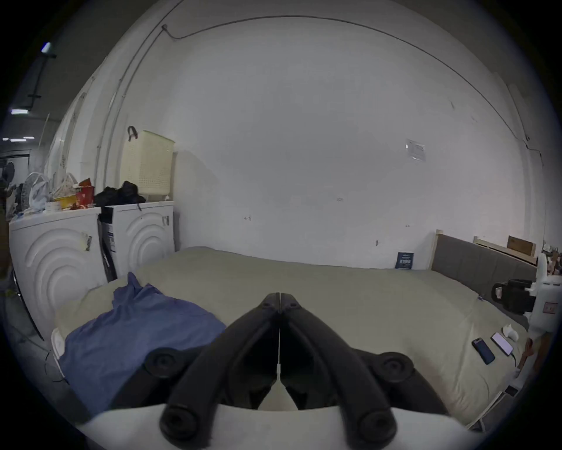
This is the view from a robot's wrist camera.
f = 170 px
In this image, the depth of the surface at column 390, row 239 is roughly 110.8 cm.
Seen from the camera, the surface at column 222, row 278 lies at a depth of 77.2 cm.
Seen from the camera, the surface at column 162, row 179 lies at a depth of 104.1 cm.
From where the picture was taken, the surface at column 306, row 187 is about 112.0 cm away.
